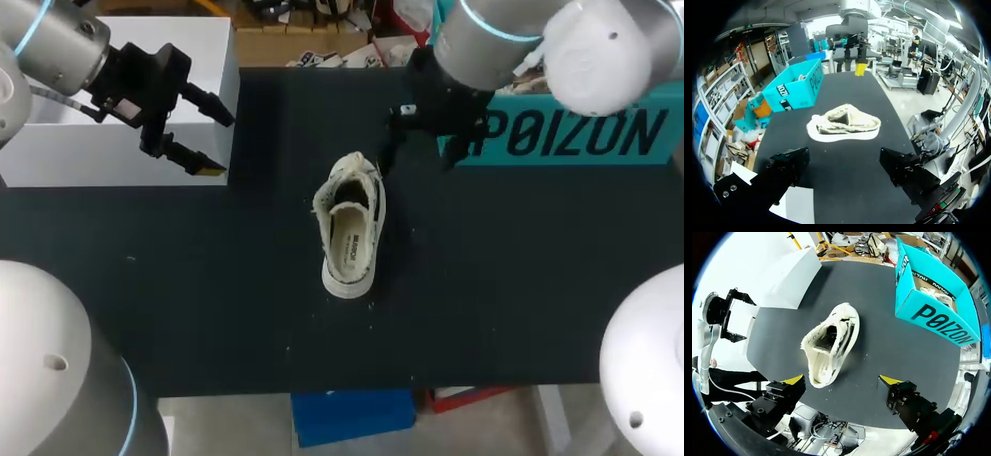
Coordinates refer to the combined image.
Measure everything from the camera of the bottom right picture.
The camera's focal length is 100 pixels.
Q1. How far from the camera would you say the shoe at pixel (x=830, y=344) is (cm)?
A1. 24.9

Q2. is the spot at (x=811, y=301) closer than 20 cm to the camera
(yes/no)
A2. No

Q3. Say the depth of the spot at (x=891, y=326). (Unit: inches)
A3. 11.3

